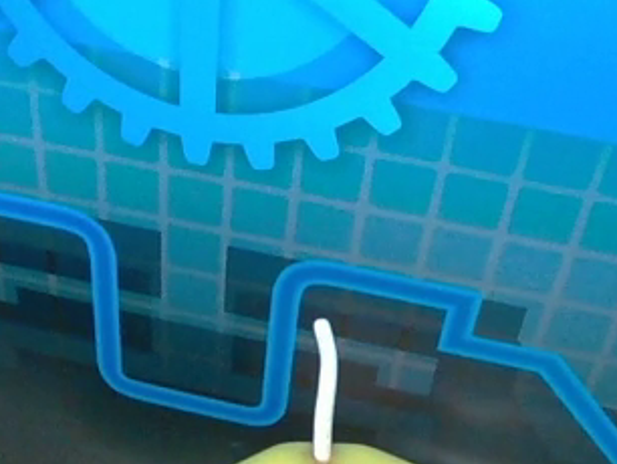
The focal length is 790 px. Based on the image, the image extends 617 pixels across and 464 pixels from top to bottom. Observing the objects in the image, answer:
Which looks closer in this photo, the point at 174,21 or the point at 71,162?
the point at 174,21

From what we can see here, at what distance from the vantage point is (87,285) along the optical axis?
1.655 ft

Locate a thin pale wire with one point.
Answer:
[323, 386]

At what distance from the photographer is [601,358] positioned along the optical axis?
0.452 meters

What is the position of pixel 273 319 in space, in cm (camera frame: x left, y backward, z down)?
(2.2, -48.8, 5.3)

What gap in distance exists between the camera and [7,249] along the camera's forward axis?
1.642 ft

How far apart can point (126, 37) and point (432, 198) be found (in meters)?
0.179

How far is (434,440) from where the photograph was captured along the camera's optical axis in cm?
52.0

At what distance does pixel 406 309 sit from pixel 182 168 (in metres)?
0.152

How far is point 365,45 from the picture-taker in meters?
0.374

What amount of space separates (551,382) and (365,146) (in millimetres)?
187

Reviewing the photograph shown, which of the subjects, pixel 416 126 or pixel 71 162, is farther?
pixel 71 162

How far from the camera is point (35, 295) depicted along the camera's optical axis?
519mm

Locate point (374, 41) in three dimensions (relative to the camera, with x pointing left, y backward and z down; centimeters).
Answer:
(-3.1, -37.2, -9.1)

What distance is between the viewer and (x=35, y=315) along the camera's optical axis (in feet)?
1.741

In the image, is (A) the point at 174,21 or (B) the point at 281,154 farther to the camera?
(B) the point at 281,154

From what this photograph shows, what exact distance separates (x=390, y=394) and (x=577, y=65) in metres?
0.242

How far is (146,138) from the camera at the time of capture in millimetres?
431
